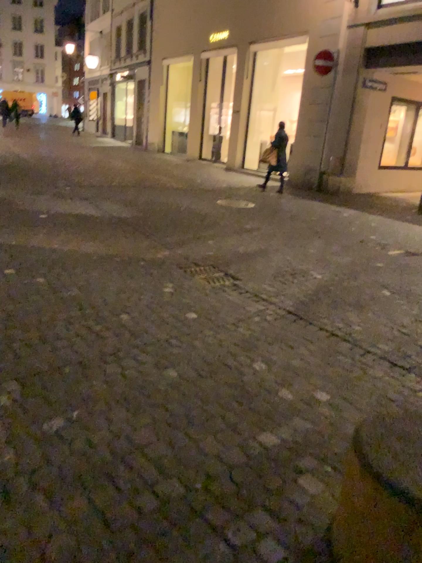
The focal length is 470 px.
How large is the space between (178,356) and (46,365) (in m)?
0.73

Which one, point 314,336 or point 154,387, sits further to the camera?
point 314,336

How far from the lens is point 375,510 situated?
1286mm

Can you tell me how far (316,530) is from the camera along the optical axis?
1.57 metres

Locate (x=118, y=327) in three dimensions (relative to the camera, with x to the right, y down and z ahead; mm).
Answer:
(-598, 342, 3041)

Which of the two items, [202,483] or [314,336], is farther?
[314,336]

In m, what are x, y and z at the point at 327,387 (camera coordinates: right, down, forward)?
(0.64, 0.61, 2.55)

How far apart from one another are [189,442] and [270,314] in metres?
1.72

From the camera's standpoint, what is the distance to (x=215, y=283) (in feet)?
13.5

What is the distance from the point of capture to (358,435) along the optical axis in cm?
143

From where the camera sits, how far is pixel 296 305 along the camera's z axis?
3.77 m

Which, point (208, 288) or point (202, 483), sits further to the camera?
point (208, 288)

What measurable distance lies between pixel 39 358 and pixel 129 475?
1.06 meters

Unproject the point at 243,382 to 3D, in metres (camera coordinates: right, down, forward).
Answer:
(0.18, 0.58, 2.50)

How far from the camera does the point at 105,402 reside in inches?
86.7

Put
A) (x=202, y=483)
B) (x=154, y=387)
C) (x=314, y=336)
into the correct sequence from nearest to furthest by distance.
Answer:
(x=202, y=483) < (x=154, y=387) < (x=314, y=336)

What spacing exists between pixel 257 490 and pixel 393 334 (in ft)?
6.51

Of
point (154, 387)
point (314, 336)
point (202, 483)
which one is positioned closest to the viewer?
point (202, 483)

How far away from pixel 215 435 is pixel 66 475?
636 millimetres

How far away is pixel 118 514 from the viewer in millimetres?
1565

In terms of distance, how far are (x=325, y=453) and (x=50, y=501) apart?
1106 mm

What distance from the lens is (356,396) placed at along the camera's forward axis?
2469mm

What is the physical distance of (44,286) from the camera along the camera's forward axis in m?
3.62
